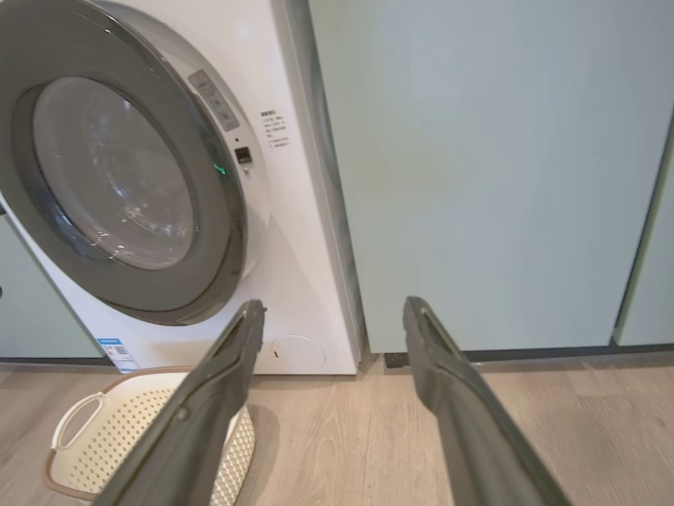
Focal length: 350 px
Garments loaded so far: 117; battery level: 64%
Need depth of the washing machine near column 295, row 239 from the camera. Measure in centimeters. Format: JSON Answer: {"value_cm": 55}
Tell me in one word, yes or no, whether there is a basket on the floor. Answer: Yes
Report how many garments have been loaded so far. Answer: So far, 117 garments have been loaded.
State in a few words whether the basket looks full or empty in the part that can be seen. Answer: It looks empty.
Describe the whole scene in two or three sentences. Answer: A white front-loading machine with a large grey-rimmed round door stands on the left, beside flat pale green panels. A cream perforated basket sits on the light wood-look floor in front of it. Two dark gripper fingers reach into the view from the bottom.
